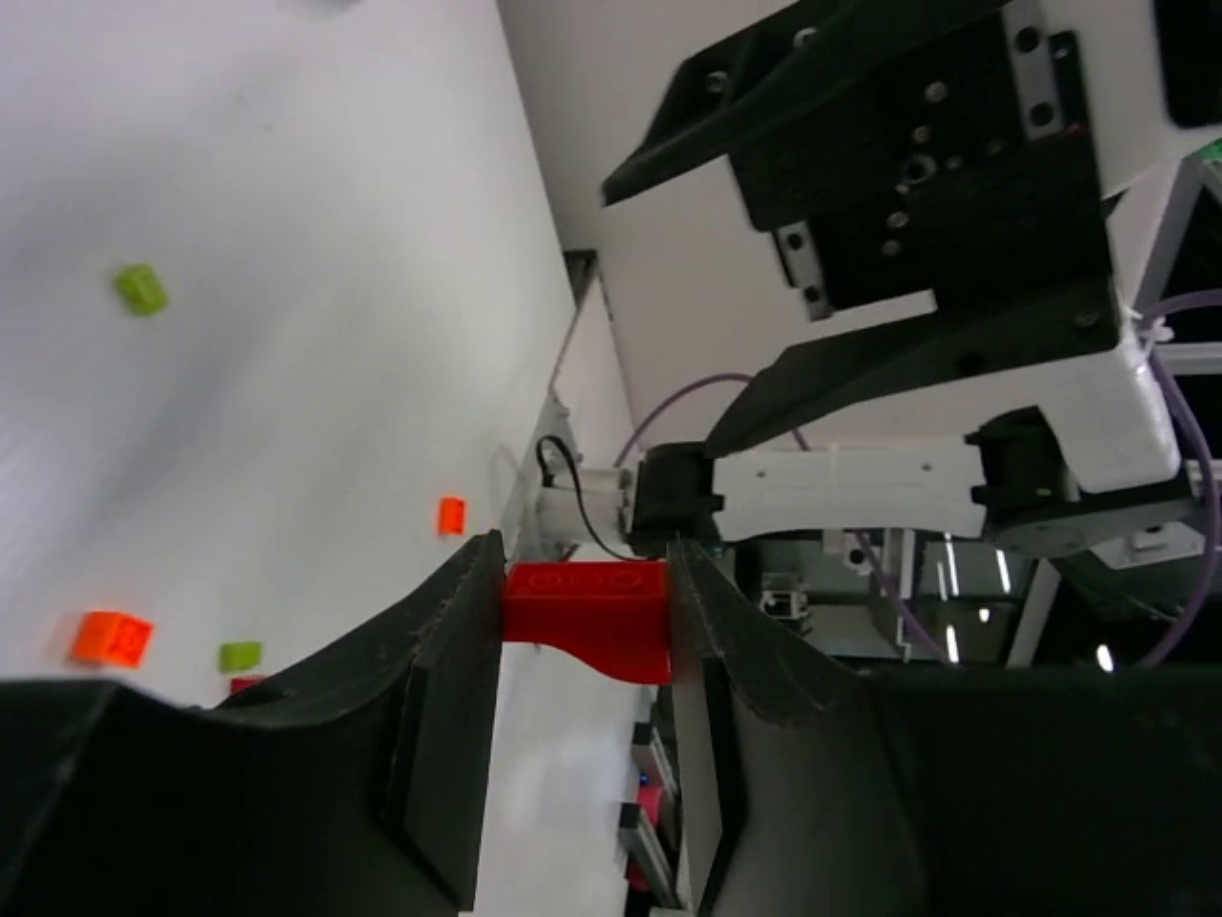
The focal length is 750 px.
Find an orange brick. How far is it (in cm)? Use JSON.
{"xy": [111, 639], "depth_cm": 24.8}
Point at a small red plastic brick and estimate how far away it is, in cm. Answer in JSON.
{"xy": [600, 612], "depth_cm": 13.9}
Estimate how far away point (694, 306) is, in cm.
85.1
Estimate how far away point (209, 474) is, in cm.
30.5
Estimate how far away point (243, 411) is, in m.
0.323
